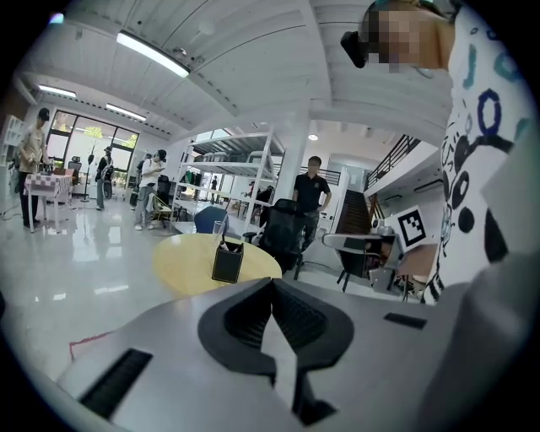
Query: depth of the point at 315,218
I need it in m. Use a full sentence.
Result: The camera's distance to the point at 315,218 comes out to 1.76 meters.
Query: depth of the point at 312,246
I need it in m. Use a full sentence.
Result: The camera's distance to the point at 312,246 comes out to 1.38 meters.
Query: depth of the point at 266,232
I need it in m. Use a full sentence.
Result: The camera's distance to the point at 266,232 comes out to 1.72 meters.
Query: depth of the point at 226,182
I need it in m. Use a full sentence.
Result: The camera's distance to the point at 226,182 comes out to 7.97 meters.
